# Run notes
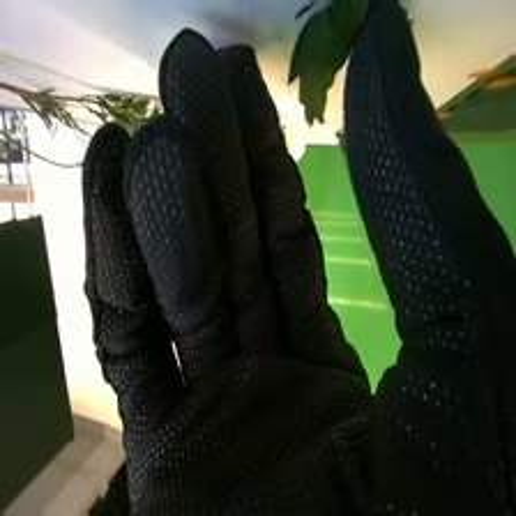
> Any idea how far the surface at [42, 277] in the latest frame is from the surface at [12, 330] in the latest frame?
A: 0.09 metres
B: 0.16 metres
A: 0.09 metres
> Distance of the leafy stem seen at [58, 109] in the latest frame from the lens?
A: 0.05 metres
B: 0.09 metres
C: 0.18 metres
C: 0.18 metres
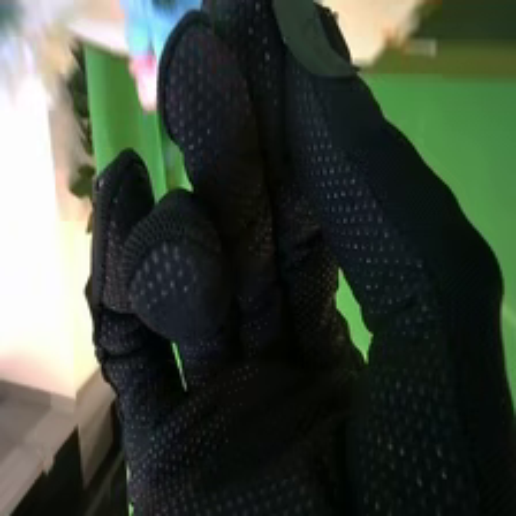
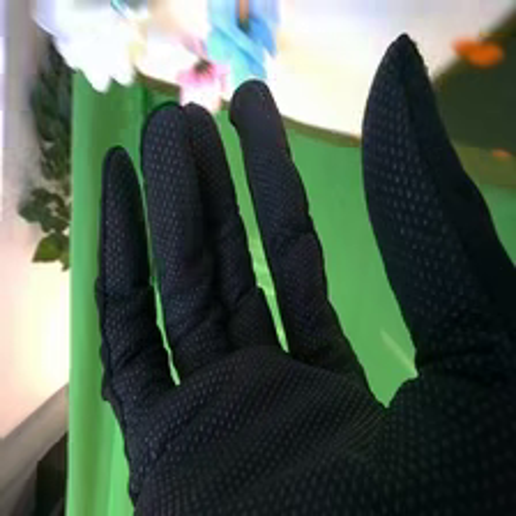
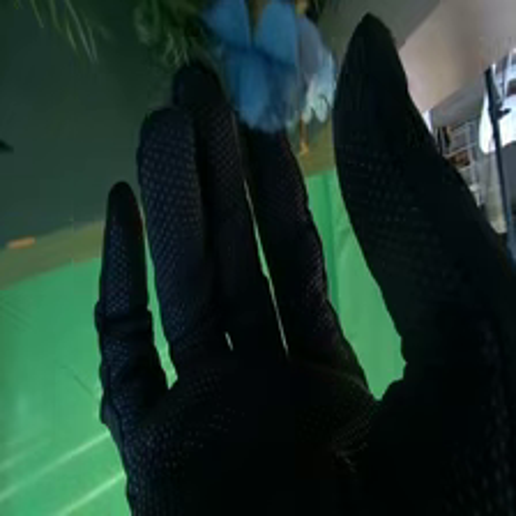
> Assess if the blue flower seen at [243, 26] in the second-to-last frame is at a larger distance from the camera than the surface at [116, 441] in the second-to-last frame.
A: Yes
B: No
B: No
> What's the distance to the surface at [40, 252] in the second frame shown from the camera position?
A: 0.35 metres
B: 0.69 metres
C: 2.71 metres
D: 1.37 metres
C: 2.71 metres
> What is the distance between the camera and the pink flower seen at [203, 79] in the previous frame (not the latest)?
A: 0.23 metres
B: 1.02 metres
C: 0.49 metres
A: 0.23 metres
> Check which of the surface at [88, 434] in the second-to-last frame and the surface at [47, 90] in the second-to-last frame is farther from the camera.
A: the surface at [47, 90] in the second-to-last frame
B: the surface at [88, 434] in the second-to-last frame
A: the surface at [47, 90] in the second-to-last frame
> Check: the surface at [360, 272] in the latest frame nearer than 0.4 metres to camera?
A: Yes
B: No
B: No
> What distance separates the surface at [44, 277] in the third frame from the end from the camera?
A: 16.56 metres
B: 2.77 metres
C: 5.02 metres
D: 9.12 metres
B: 2.77 metres
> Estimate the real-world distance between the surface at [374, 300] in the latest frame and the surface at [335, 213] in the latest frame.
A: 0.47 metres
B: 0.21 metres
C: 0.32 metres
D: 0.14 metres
B: 0.21 metres
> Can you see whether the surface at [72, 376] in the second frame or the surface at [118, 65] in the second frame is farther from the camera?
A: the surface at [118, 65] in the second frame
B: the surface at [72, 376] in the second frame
B: the surface at [72, 376] in the second frame
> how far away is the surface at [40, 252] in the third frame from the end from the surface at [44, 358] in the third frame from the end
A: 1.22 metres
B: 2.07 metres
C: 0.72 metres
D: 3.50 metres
C: 0.72 metres
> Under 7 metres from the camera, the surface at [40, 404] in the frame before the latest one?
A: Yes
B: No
A: Yes
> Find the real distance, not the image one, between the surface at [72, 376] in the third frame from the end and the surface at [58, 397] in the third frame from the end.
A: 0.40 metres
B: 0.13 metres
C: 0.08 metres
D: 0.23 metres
D: 0.23 metres
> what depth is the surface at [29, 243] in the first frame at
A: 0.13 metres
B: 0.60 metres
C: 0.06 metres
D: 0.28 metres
B: 0.60 metres
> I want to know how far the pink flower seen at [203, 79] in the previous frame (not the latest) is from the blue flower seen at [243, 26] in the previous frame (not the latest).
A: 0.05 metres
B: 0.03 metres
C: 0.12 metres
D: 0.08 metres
D: 0.08 metres
